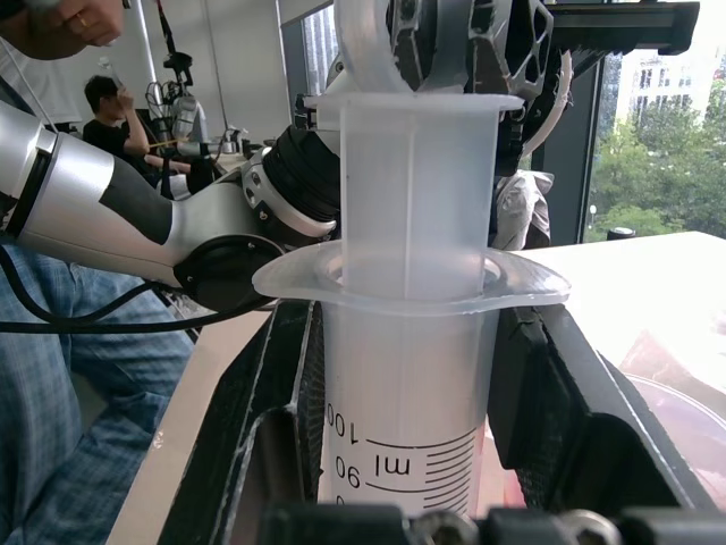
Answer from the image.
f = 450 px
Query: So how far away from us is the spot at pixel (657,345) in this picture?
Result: 349 mm
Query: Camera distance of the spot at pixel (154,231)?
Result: 250 mm
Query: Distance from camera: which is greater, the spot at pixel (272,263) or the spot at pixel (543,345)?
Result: the spot at pixel (272,263)
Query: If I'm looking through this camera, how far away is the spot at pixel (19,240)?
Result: 229 mm
